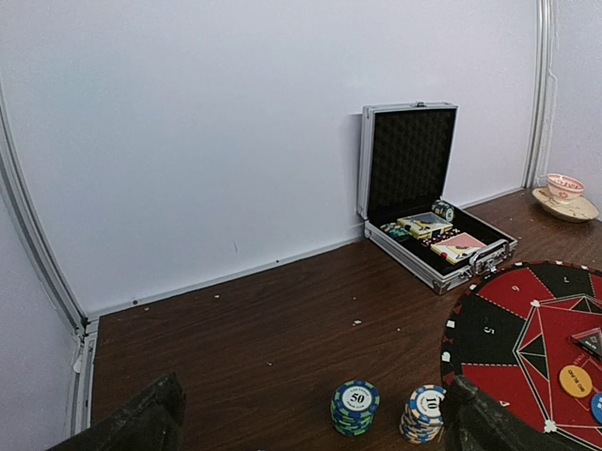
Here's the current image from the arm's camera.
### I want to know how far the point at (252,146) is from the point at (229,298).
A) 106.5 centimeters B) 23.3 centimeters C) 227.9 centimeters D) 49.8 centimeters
B

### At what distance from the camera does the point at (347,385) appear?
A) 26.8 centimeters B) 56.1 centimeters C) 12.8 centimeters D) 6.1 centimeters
A

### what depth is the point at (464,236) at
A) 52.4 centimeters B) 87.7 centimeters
A

